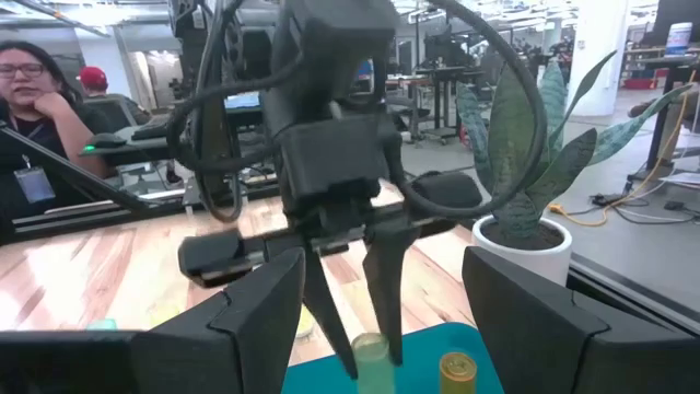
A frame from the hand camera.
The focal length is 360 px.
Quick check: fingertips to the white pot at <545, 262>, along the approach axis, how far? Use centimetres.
Roughly 19.1 cm ahead of the tips.
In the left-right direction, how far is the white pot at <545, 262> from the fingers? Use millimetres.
It's 170 mm right.
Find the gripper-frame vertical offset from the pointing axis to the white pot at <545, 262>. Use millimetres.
Move the gripper 115 mm down.
